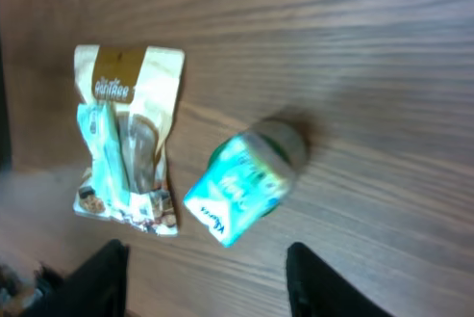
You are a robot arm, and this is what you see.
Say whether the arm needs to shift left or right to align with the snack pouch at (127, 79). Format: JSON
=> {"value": "left"}
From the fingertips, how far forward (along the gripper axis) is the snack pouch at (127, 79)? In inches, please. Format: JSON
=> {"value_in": 10.3}
